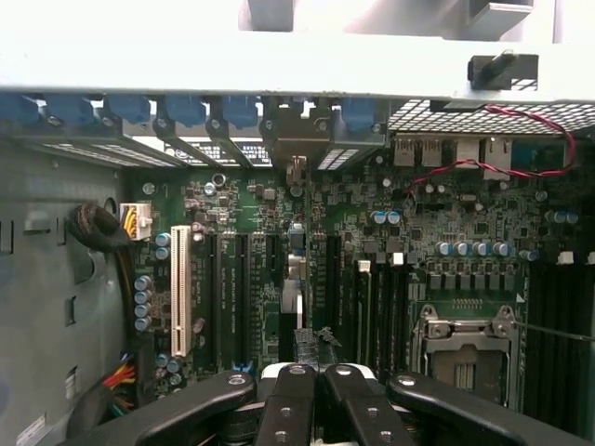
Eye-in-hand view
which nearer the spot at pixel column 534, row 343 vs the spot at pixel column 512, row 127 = The spot at pixel column 512, row 127
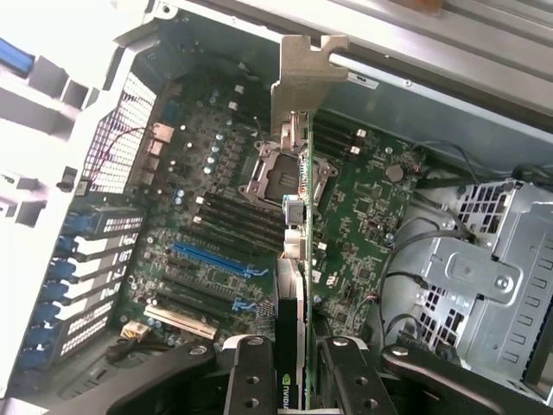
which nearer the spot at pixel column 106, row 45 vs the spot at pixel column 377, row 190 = The spot at pixel column 106, row 45
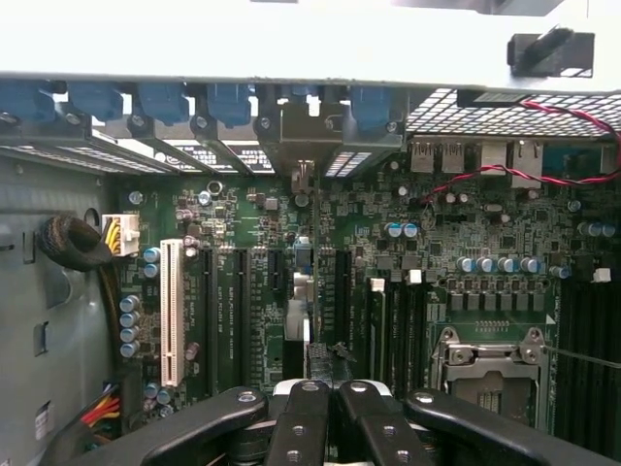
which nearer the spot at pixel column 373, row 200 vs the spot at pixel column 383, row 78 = The spot at pixel column 383, row 78
